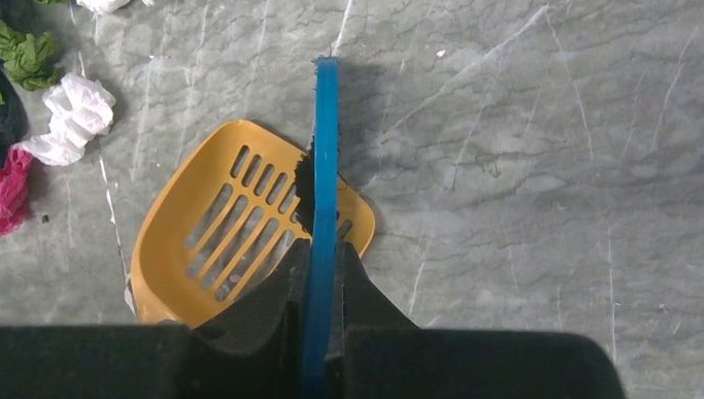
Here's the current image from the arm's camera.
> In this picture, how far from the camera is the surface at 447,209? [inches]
8.7
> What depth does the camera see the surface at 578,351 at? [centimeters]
3.5
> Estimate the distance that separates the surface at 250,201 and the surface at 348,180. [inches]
2.3
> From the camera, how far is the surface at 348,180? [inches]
9.2
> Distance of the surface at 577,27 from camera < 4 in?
No.
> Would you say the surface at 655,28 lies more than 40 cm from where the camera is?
No.
